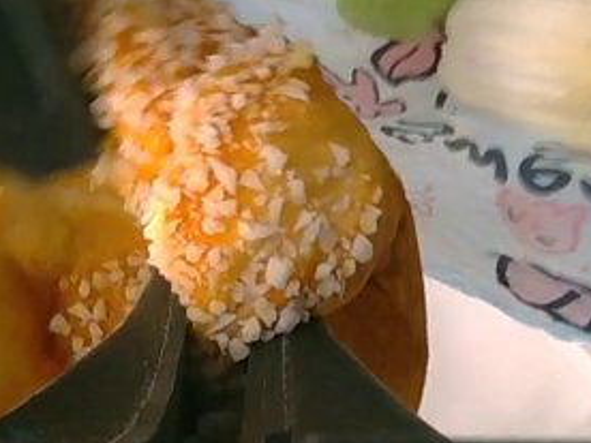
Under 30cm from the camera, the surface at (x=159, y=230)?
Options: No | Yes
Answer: Yes
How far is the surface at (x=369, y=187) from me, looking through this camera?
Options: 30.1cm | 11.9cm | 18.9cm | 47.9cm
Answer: 11.9cm
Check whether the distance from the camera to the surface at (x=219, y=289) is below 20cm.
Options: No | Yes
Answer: Yes
